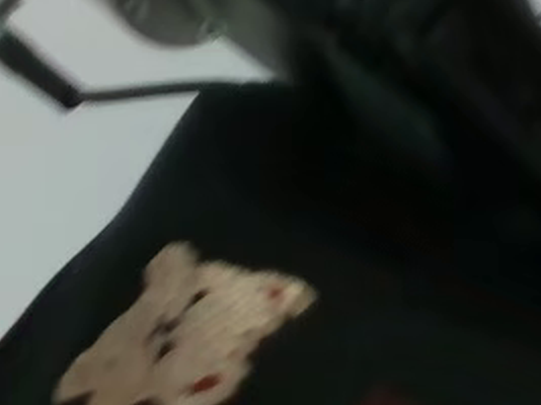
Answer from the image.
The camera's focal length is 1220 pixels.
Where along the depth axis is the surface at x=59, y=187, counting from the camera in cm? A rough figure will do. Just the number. 78
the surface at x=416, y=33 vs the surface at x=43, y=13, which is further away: surface at x=43, y=13
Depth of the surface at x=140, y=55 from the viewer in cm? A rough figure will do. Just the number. 75
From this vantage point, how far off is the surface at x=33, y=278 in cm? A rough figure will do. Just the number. 79
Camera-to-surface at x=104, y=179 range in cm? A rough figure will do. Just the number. 78
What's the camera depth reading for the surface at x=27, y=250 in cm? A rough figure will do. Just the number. 79
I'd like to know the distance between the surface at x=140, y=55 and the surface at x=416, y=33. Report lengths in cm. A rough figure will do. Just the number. 57
